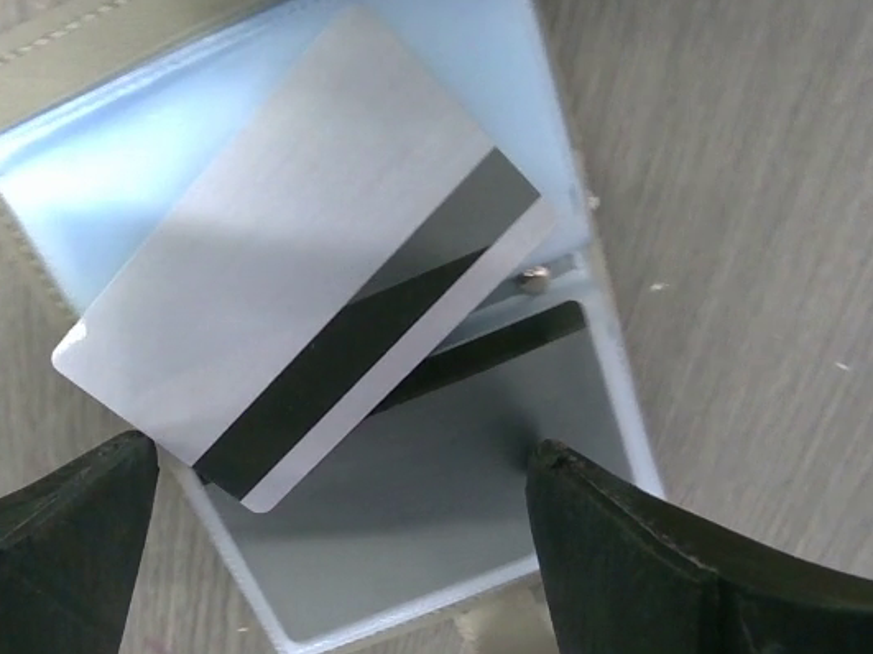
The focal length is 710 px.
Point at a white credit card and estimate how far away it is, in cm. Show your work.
Position in the image: (362, 217)
Edges: (156, 440), (459, 107)
Size in pixels = √((459 − 156)² + (440 − 107)²) = 450 px
Real size ≈ 8.5 cm
Distance from the camera = focal length × real size ÷ size in pixels = 710 × 8.5 ÷ 450 = 13.4 cm
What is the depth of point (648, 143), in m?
0.141
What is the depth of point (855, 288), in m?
0.160
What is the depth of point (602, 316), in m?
0.143
